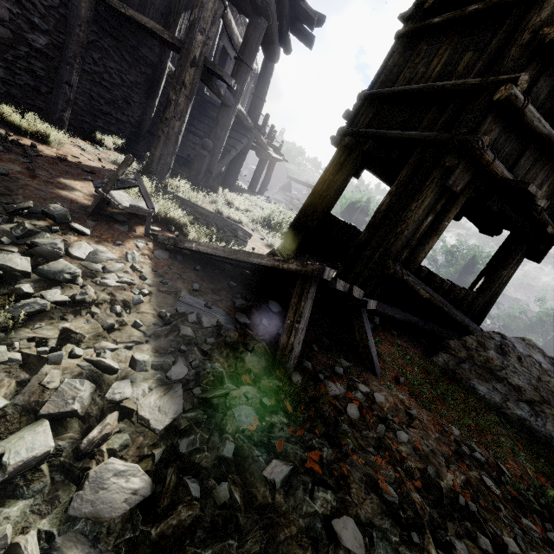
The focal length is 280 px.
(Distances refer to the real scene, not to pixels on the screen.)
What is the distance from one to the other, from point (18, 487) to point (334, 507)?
1462 mm

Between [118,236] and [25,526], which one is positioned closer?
[25,526]

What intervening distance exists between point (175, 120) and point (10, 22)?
2.41 meters

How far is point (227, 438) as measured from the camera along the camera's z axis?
1.57 metres

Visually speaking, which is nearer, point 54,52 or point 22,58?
point 22,58

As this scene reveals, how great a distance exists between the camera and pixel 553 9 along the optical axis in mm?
3625

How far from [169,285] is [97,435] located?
4.69 ft

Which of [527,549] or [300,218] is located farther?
[300,218]

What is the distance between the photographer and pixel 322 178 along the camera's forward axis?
22.7ft

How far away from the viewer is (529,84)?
3.85 metres

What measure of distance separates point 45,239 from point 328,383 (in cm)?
256

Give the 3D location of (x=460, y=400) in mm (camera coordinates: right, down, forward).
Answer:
(2169, 1461, 3281)

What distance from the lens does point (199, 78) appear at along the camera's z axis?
5.08 metres

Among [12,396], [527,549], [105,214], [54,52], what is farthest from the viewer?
[54,52]

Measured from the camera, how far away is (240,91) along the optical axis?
7.01 meters

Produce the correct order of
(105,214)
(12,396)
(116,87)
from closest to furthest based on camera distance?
1. (12,396)
2. (105,214)
3. (116,87)

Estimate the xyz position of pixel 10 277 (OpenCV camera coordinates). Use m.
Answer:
(-1.80, 0.00, 1.87)

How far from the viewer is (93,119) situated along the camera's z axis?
6.09 m

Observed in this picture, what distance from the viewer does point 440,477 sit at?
6.54ft

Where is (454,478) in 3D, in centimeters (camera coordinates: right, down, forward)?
(130, 148, 203)

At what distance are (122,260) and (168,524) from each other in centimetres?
205

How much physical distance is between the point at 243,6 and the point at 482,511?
470 inches

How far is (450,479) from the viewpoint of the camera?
6.63ft
